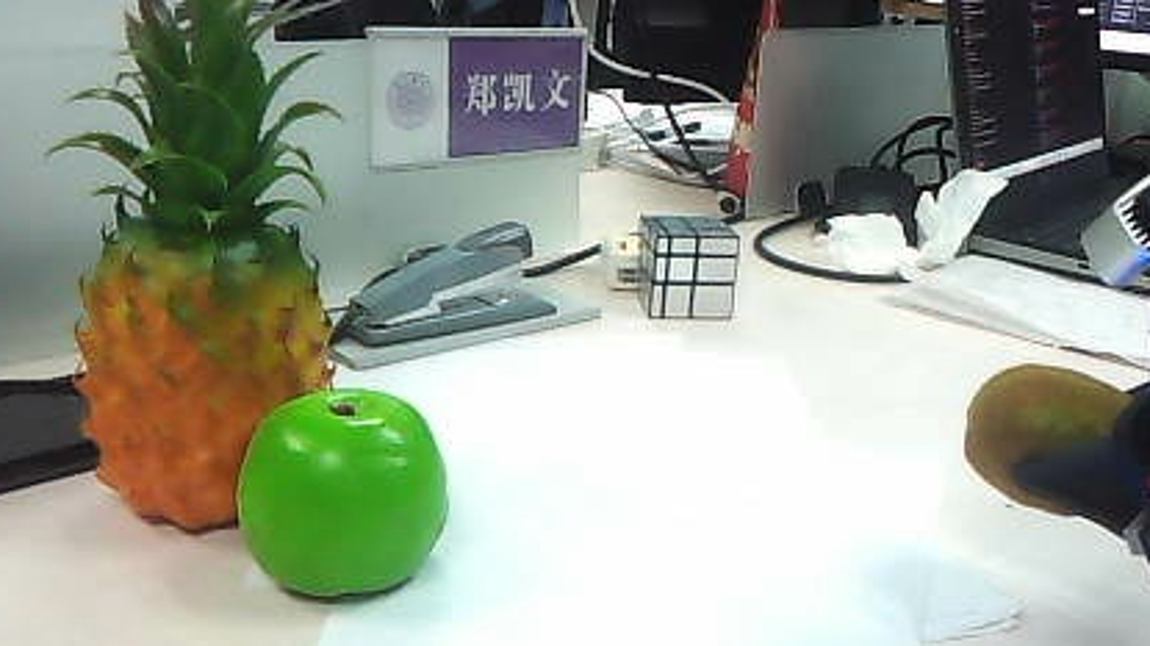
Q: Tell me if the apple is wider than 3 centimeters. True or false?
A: True
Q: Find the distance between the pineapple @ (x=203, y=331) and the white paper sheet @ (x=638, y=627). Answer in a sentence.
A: It's about 20.2 centimeters.
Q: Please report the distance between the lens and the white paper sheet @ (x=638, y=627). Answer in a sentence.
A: It's 47.7 centimeters away.
